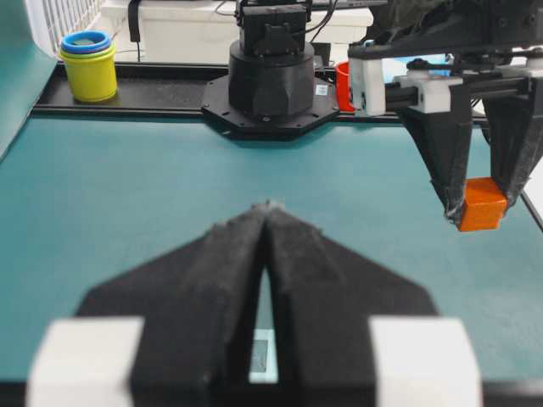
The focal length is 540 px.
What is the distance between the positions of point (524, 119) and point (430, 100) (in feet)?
0.181

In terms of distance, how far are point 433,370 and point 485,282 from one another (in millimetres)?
527

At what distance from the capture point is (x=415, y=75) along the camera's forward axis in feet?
1.017

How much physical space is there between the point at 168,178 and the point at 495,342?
0.410 m

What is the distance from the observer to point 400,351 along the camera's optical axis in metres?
0.061

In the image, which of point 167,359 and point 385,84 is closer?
point 167,359

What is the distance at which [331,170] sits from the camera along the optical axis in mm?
698

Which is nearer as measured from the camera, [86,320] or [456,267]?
[86,320]

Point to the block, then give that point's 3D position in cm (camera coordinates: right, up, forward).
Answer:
(480, 203), at (12.9, -0.2, 31.7)

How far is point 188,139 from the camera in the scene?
2.469ft

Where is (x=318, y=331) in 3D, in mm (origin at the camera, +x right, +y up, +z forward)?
(7, -16, 64)

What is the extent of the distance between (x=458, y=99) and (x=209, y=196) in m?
0.384

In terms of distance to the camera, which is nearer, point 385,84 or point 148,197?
point 385,84

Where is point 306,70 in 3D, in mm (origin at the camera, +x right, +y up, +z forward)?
(63, 182, 759)

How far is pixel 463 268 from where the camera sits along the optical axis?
1.820 feet

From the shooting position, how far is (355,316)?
0.066 metres

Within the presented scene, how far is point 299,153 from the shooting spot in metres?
0.729

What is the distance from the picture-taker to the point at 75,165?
27.44 inches
